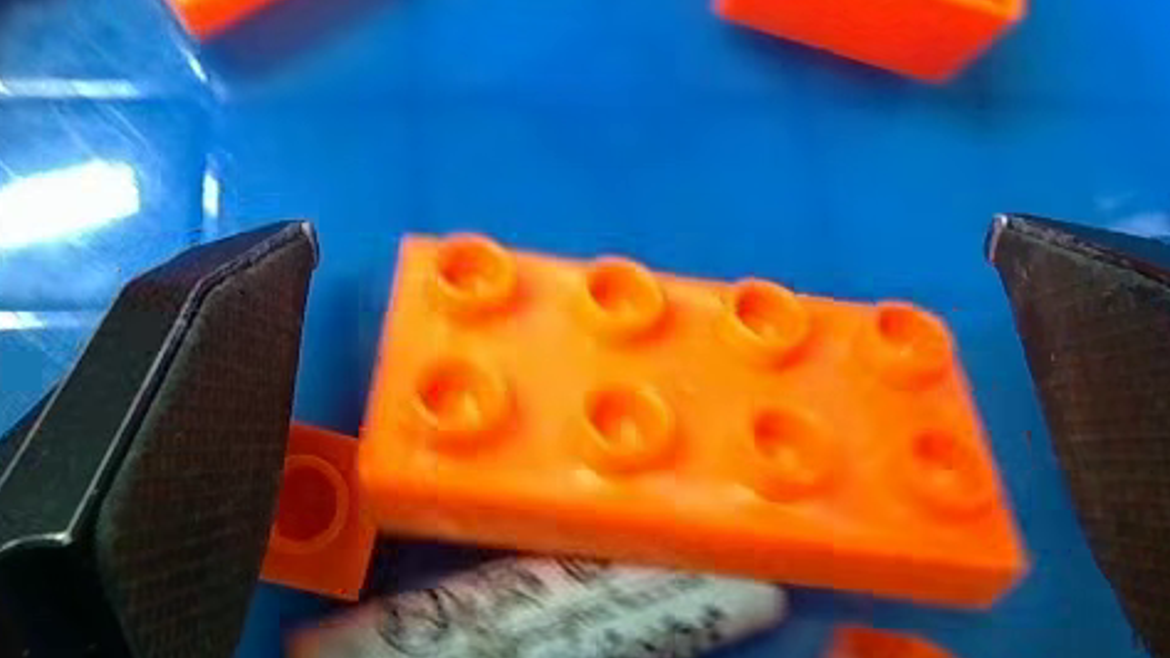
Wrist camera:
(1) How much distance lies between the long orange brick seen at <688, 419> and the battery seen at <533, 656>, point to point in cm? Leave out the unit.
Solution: 2.7
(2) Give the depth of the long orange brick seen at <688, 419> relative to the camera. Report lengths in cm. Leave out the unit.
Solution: 9.3
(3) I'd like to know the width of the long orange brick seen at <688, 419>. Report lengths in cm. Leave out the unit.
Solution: 2.8
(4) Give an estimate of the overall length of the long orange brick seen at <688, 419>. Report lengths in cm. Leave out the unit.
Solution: 5.9
